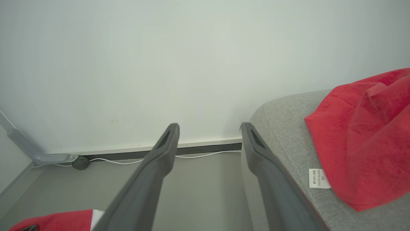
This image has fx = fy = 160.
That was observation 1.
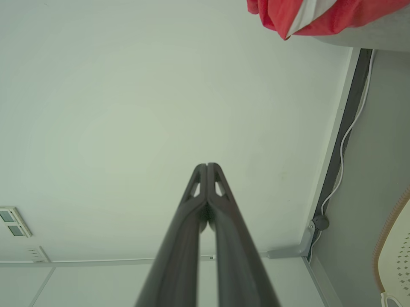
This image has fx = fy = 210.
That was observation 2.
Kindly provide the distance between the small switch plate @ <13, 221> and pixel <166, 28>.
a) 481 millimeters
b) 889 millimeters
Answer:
b
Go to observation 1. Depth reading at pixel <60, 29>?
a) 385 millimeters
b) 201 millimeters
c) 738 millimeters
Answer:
a
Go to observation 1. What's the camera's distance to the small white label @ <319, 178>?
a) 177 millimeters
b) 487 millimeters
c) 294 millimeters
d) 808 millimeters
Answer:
a
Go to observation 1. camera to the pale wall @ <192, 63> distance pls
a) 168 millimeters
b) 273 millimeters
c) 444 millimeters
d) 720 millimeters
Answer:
c
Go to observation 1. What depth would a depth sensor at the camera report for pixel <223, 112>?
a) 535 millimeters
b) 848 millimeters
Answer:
a
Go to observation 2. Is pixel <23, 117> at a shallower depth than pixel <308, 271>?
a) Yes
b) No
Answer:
a
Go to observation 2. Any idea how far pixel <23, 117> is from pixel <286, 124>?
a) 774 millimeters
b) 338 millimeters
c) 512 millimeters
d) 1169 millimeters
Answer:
a
